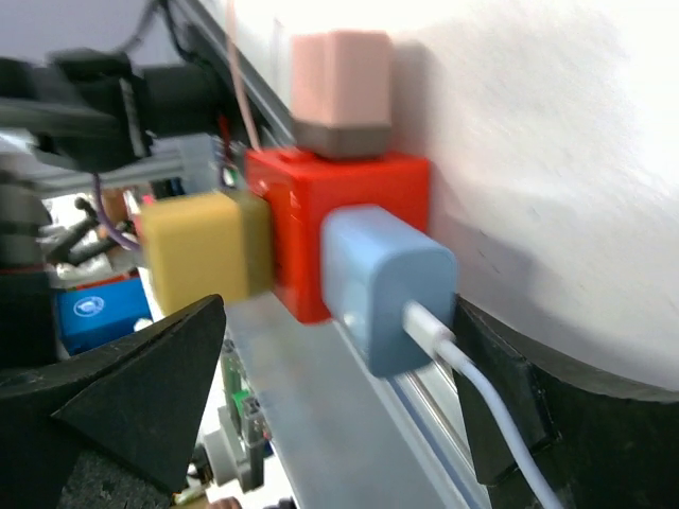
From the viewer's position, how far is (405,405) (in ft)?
0.754

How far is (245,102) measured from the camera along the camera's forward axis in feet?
1.073

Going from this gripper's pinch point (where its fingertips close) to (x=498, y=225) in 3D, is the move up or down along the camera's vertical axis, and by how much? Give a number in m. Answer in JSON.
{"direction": "up", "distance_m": 0.028}

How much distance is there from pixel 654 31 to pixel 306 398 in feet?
1.308

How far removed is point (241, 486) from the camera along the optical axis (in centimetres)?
91.4

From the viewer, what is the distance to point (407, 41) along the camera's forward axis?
161mm

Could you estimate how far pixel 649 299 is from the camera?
4.15 inches

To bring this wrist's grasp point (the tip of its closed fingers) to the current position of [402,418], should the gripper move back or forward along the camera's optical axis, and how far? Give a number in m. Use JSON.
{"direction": "forward", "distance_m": 0.087}

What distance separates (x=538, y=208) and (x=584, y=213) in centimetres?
1.5

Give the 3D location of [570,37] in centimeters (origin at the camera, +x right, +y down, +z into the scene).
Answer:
(5.7, -5.5, 10.6)

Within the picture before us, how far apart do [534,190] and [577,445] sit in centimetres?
8.4

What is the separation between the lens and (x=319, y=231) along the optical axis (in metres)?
0.149

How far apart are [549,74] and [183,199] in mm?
133

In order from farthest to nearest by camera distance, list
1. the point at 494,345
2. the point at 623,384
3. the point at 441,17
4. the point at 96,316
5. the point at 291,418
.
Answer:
the point at 96,316 > the point at 291,418 > the point at 441,17 > the point at 494,345 > the point at 623,384

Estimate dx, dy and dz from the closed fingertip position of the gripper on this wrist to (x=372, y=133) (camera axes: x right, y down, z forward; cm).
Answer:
(1.5, -6.3, 0.6)

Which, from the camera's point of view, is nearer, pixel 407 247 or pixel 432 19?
pixel 407 247

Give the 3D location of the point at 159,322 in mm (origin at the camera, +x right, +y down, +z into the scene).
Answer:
(-52, 20, 115)

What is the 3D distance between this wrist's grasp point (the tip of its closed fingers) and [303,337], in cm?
23.6

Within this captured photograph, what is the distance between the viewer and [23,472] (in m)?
0.061

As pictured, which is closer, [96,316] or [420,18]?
[420,18]

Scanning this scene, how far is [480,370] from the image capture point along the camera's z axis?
0.108m

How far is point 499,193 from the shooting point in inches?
5.53

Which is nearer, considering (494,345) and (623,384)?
(623,384)

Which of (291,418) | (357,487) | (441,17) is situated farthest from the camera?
(291,418)

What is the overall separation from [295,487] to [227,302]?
0.534 metres

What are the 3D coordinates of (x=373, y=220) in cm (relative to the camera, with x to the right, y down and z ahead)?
(0.9, -1.1, 13.9)

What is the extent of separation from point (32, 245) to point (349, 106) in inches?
5.58
